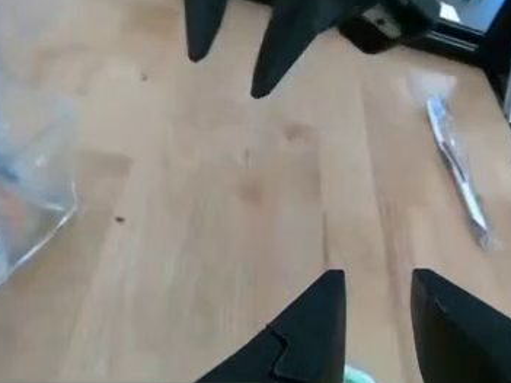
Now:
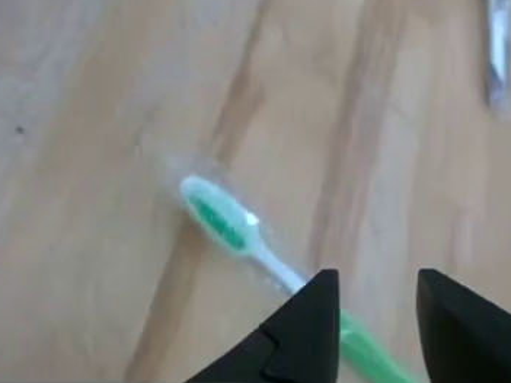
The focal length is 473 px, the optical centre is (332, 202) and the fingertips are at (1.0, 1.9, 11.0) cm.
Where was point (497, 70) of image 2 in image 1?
[478, 222]
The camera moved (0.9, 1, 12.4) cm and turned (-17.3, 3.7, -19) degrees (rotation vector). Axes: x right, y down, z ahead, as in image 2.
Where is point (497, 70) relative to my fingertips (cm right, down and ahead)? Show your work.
In image 1: (478, 222)
Lens distortion: small
Corrected for the turn = (478, 222) rotated by (17.3, -3.7, 19) degrees = (457, 122)
Shift in y = 122 - 70 = 52 px
Pixels from centre = 122 - 202 = -80 px
Depth = (focal length · move down - pixels from centre · move ahead) / shift = (473 · 1 - (-80) · 12.4) / 52 = (473 - (-992)) / 52 = 1465 / 52 = 28.2 cm
Right of the camera = (x - centre x) · depth / focal length = (497 - 332) · 28.2 / 473 = 9.8 cm
Down from the camera = (y - centre y) · depth / focal length = (70 - 202) · 28.2 / 473 = -7.9 cm
Offset = (right, down, depth) - fingertips = (9.8, -7.9, 28.2) - (1.0, 1.9, 11.0) = (8.8, -9.8, 17.2) cm
Between the fingers? no
